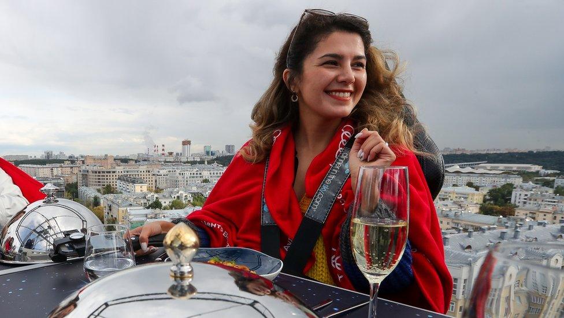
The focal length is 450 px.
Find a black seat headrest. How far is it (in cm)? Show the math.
Location: (429, 148)
Edge pixels: (407, 104), (440, 191)
Size in the image = √((440 − 407)² + (191 − 104)²) = 93 px
Physical size ≈ 19.5 cm
Depth = focal length × physical size / size in the image = 450 × 19.5 / 93 = 94.4 cm
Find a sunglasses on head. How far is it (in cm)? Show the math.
Location: (318, 14)
Edge pixels: (288, 47), (355, 14)
Size in the image = √((355 − 288)² + (47 − 14)²) = 75 px
Physical size ≈ 17.3 cm
Depth = focal length × physical size / size in the image = 450 × 17.3 / 75 = 103.8 cm
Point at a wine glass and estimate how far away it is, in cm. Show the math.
Location: (107, 250)
Edge pixels: (89, 280), (123, 225)
Size in the image = √((123 − 89)² + (280 − 225)²) = 65 px
Physical size ≈ 9.3 cm
Depth = focal length × physical size / size in the image = 450 × 9.3 / 65 = 64.4 cm
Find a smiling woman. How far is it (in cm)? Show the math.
Location: (324, 150)
Edge pixels: (310, 11), (333, 282)
Size in the image = √((333 − 310)² + (282 − 11)²) = 272 px
Physical size ≈ 62.0 cm
Depth = focal length × physical size / size in the image = 450 × 62.0 / 272 = 102.6 cm
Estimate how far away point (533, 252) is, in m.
0.350
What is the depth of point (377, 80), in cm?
111.5
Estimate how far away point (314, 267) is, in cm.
92.7
